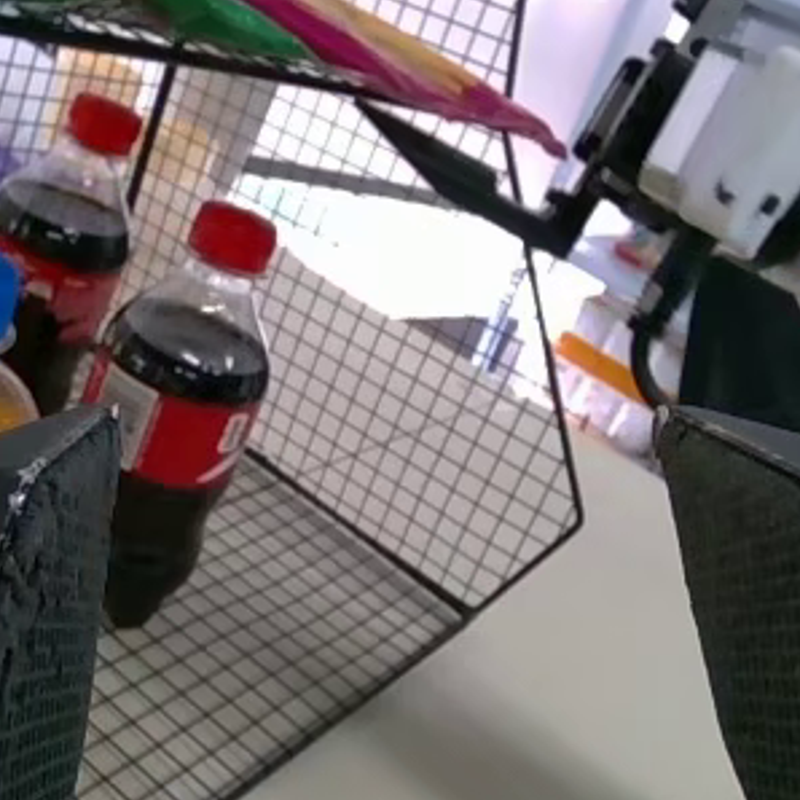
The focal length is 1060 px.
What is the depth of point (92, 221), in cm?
40.0
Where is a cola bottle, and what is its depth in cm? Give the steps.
Pixel: (181, 361)
Opposite edges: (88, 382), (246, 442)
Size in pixels = sqrt((246 - 88)^2 + (442 - 382)^2) = 169 px
Real size ≈ 5.7 cm
Distance from the camera = focal length * real size / size in pixels = 1060 * 5.7 / 169 = 35.8 cm
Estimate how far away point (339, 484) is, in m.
0.53
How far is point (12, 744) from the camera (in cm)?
6.9
